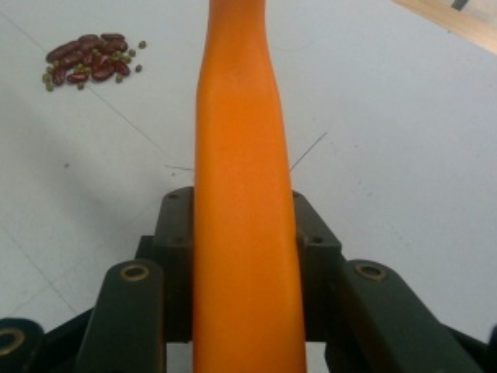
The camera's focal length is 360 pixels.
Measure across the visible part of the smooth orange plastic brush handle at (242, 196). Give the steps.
Real span: about 2.2 cm
Endpoints: (195, 196), (290, 196)
Span in pixels = 290 - 195 = 95 px
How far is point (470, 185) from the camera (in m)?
0.227
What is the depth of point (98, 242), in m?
0.177
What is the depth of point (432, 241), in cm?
20.1
